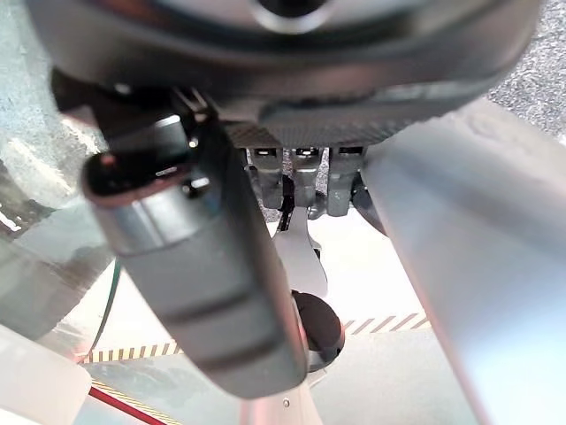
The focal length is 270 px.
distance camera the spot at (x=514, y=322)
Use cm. ~8.1 cm
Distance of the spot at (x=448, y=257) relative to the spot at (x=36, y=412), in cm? ~44.3 cm
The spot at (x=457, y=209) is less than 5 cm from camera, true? no
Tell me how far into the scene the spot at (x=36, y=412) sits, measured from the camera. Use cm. ~29.7 cm
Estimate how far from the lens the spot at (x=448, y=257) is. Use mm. ~101 mm
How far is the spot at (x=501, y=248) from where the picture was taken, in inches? ~3.6 in
